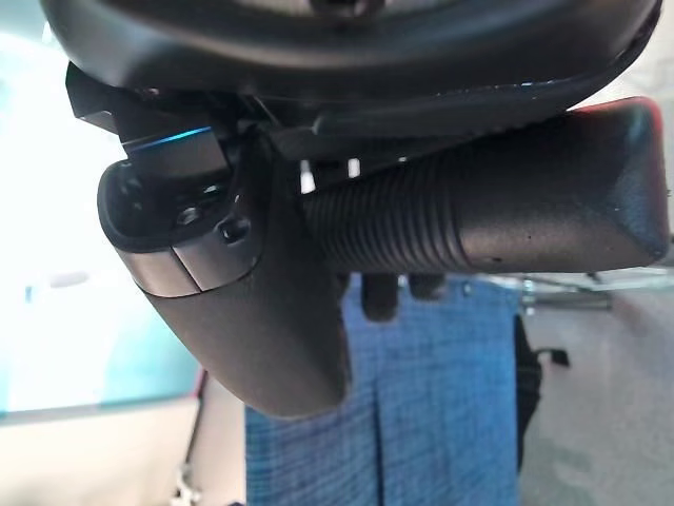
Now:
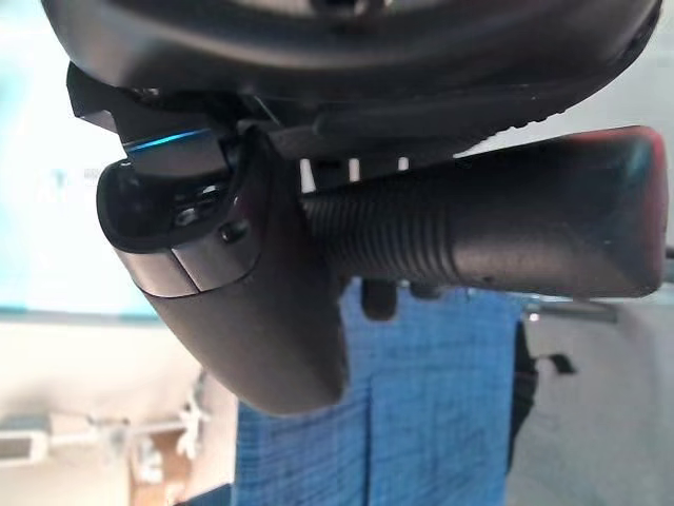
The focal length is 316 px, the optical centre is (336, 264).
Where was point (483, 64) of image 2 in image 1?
on the gripper
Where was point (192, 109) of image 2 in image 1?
on the gripper
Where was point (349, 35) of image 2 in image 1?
on the gripper
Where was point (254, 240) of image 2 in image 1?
on the gripper
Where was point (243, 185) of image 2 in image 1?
on the gripper
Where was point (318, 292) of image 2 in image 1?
on the gripper
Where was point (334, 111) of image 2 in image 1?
on the gripper
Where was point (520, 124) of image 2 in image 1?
on the gripper
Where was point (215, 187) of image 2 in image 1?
on the gripper
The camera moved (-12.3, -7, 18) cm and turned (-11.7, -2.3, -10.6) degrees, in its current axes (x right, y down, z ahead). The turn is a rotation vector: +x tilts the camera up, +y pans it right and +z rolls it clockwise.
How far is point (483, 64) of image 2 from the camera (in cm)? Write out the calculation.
In image 1: it moves with the camera, so can't triangulate
Estimated depth ≈ 4.8 cm
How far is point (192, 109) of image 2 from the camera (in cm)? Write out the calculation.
In image 1: it moves with the camera, so can't triangulate
Estimated depth ≈ 6.0 cm
